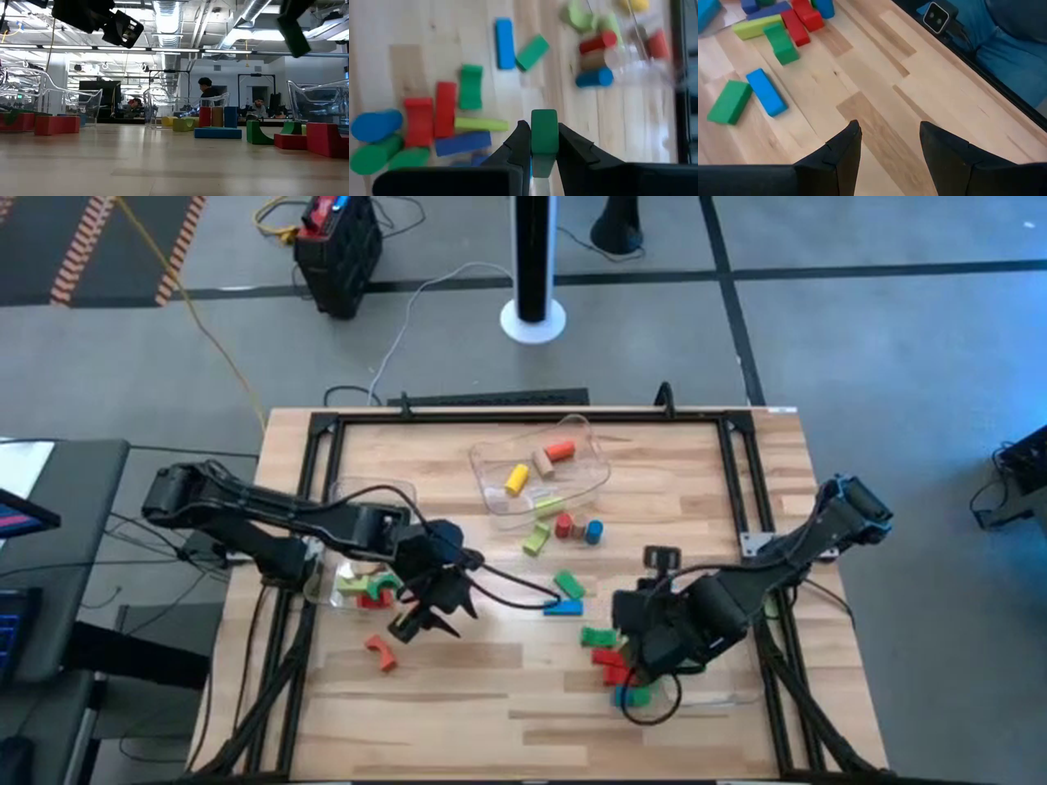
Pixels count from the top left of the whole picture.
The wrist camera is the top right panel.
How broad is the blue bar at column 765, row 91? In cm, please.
Roughly 2.7 cm.
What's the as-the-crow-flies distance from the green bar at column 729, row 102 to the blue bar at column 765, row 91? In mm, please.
Roughly 46 mm.
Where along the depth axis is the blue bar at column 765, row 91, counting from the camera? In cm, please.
Roughly 24.8 cm.
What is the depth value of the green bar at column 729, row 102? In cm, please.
Roughly 23.6 cm.
